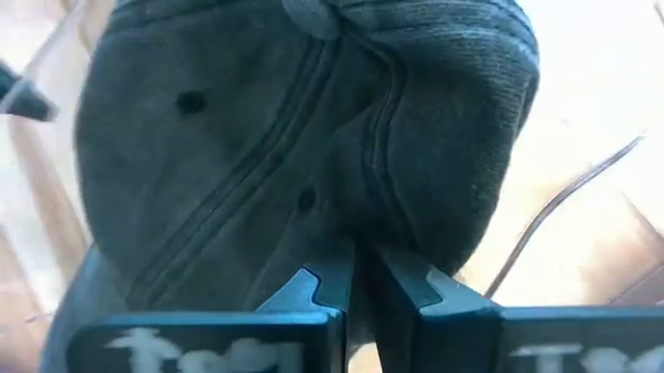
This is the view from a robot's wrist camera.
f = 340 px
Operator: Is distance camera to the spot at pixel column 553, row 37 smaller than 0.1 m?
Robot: no
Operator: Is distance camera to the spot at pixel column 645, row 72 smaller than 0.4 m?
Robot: yes
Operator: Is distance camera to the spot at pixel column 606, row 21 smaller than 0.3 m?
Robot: yes
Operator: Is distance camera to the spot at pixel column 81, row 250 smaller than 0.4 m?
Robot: yes
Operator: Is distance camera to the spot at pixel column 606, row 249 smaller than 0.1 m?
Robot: no
